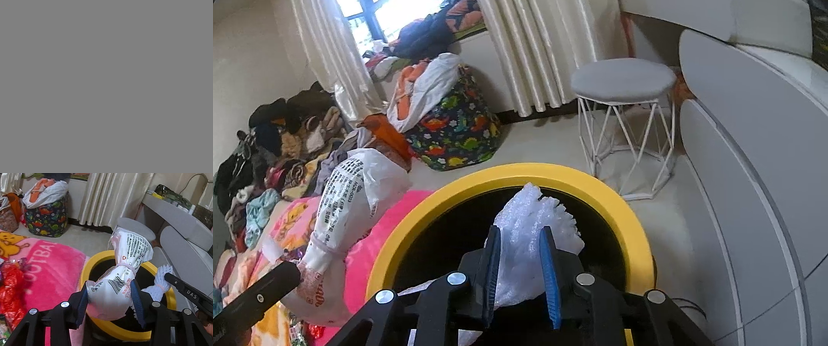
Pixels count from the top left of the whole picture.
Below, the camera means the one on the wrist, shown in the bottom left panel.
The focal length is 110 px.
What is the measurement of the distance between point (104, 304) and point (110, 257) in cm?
22.6

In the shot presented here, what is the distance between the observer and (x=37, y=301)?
180mm

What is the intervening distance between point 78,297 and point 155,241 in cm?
93.2

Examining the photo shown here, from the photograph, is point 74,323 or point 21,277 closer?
point 74,323

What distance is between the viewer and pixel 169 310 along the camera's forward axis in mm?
69

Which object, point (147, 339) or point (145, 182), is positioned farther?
point (145, 182)

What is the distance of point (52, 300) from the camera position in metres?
0.20

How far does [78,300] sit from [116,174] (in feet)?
4.17

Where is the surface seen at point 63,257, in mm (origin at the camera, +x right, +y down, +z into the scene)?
(-121, -5, 295)

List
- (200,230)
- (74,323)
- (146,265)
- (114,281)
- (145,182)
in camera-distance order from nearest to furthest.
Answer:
(74,323) → (114,281) → (146,265) → (200,230) → (145,182)

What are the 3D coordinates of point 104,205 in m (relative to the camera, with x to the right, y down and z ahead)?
(-0.032, -0.624, 1.173)

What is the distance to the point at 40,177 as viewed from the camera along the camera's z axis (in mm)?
949

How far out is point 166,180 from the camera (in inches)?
39.12

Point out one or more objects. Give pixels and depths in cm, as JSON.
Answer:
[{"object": "white printed plastic bag", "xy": [114, 288], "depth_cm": 11.4}]

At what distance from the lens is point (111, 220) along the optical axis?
132.9 cm

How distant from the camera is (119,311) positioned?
0.11 metres

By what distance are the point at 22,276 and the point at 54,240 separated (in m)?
1.03

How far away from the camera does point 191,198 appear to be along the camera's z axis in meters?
1.10
